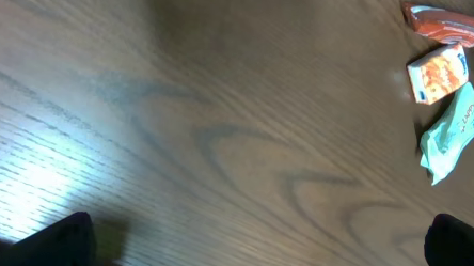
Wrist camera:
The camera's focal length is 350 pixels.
Distance, please: fingertips to the mint-green pack at (x=455, y=129).
Answer:
441 millimetres
Distance, please: fingertips to the crinkled red packet at (x=453, y=28).
Answer:
420 millimetres
